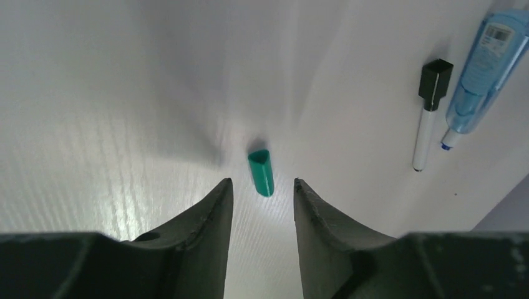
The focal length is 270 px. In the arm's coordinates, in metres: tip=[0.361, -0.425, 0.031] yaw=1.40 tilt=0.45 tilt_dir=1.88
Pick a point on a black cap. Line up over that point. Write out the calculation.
Black cap: pixel (436, 74)
Spot straight below the gripper: (258, 173)
Gap right in the picture ≈ 0.116 m
Gap up in the picture ≈ 0.042 m
Picture right, in the arm's axes = (cos(yaw), sin(yaw)) = (cos(1.40), sin(1.40)) = (0.170, 0.985)
Picture up, in the arm's axes = (-sin(yaw), cos(yaw)) = (-0.985, 0.170)
Move = gap right · picture right + gap up · picture up = 0.116 · (0.170, 0.985) + 0.042 · (-0.985, 0.170) = (-0.022, 0.121) m
Goal = tip + move = (0.361, -0.425) + (-0.022, 0.121) = (0.339, -0.304) m
Distance to move = √((-0.022)² + 0.121²) = 0.123 m
Lined up to begin with (within 0.02 m)? 0.123 ≥ 0.02, so no
